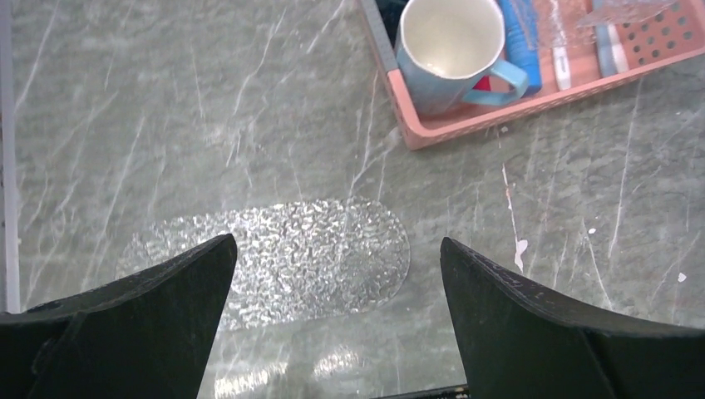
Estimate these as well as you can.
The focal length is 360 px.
Q: To crop the grey strip seen at (322, 268) out of this picture while leaving the light blue mug seen at (449, 46) in, which edge, right or left, should the crop come from?
A. right
B. left
A: B
Q: Which direction, left or right, in the image should the grey strip seen at (322, 268) be carried to place it onto the light blue mug seen at (449, 46)?
A. right
B. left
A: A
Q: Does dragging the tray seen at (662, 41) rightward take it away from the middle of the image?
A. no
B. yes
A: B
